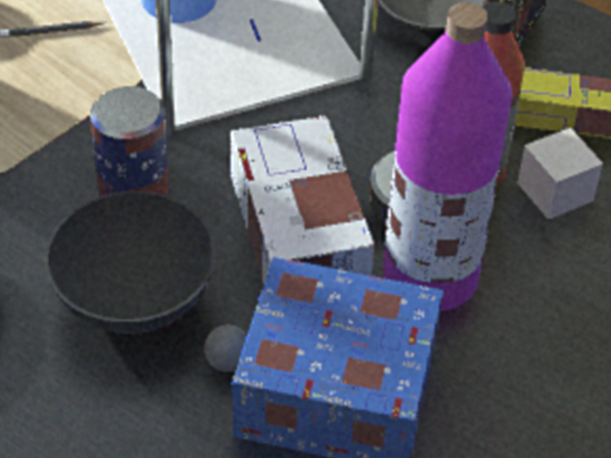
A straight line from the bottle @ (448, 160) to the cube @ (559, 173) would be 0.2 m long.
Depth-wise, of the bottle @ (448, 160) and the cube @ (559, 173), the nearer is the bottle.
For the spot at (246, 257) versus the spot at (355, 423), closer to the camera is the spot at (355, 423).
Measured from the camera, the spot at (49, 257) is 1.3 m away.
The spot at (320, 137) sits 1.4 m from the camera.
